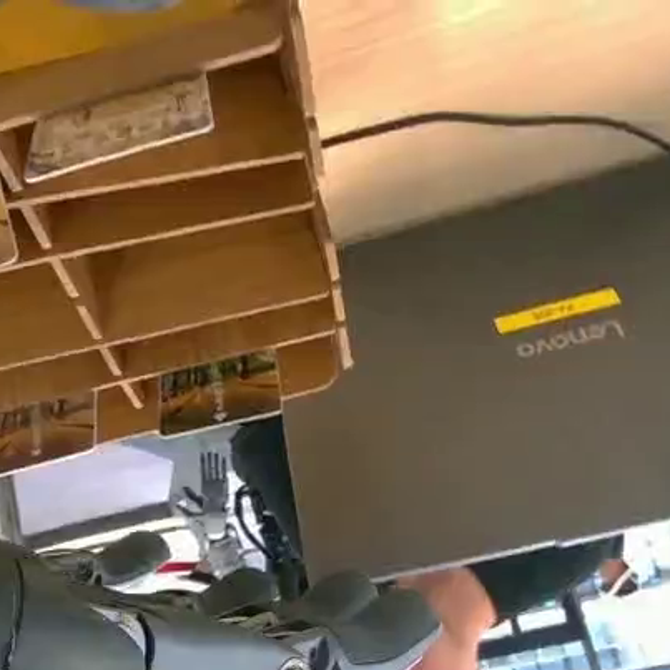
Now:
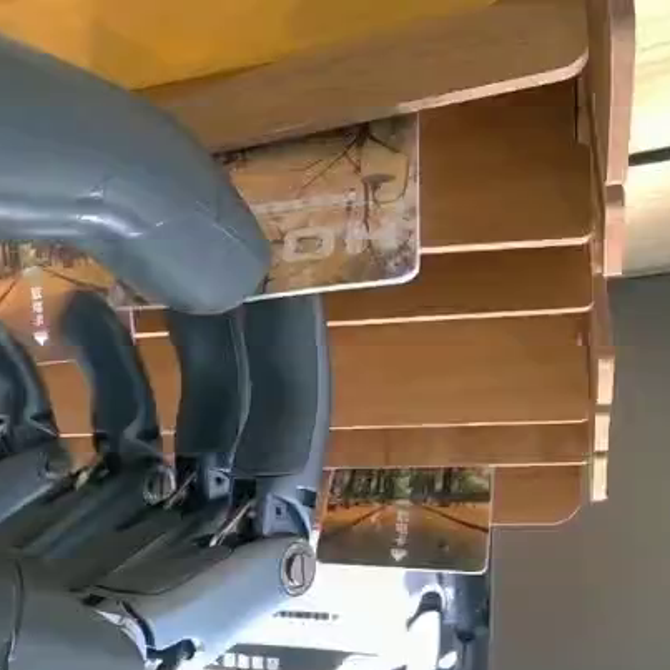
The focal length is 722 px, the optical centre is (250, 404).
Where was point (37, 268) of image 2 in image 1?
out of view
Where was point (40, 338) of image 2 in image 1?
out of view
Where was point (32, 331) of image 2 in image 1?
out of view
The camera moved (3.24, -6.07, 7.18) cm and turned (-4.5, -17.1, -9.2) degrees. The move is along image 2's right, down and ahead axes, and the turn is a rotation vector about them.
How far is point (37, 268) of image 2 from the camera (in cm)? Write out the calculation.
Match in image 1: out of view, so can't triangulate
Depth ≈ 17.9 cm
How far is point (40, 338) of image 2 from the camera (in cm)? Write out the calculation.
Match in image 1: out of view, so can't triangulate
Depth ≈ 18.0 cm
